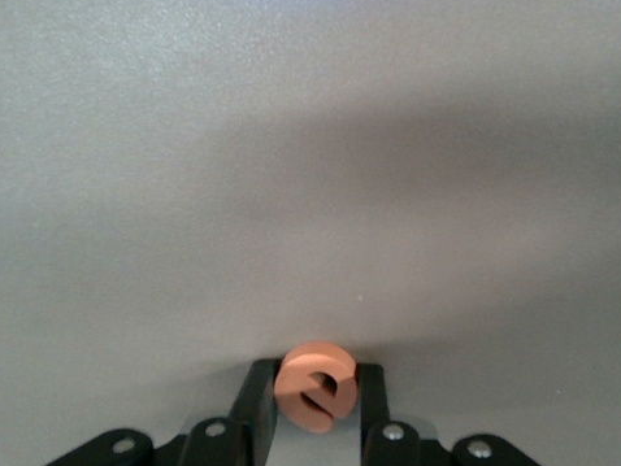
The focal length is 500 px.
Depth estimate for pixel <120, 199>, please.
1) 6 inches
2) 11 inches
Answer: 1)
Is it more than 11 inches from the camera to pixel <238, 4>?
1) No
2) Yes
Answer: 1)
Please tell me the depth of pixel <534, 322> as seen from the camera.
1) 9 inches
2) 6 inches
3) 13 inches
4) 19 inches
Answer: 2)
